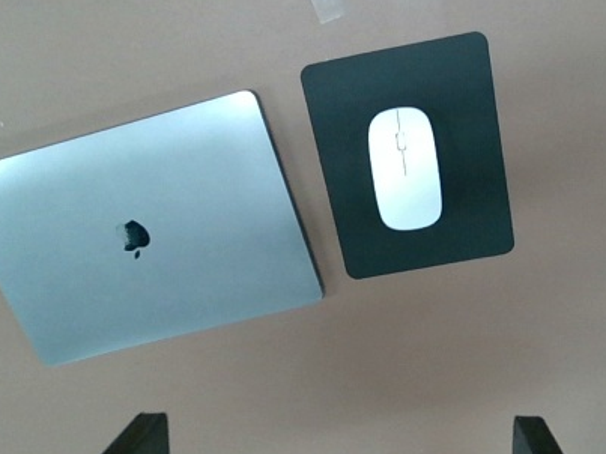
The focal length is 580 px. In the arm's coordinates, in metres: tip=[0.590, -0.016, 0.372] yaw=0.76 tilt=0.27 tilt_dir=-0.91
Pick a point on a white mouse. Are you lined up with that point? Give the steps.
White mouse: at (406, 176)
Going straight down, the gripper lands at: (377, 134)
Offset right in the picture ≈ 0.025 m
Offset up in the picture ≈ -0.036 m
Picture right, in the arm's axes = (cos(yaw), sin(yaw)) = (cos(0.76), sin(0.76)) = (0.725, 0.689)
Picture up, in the arm's axes = (-sin(yaw), cos(yaw)) = (-0.689, 0.725)
Move = offset right × picture right + offset up × picture up = 0.025 × (0.725, 0.689) + (-0.036) × (-0.689, 0.725) = (0.043, -0.009) m
Target = tip + move = (0.590, -0.016) + (0.043, -0.009) = (0.633, -0.025) m
Distance to move = √(0.043² + (-0.009)²) = 0.044 m
Lined up (within 0.02 m)? 0.044 ≥ 0.02, so no
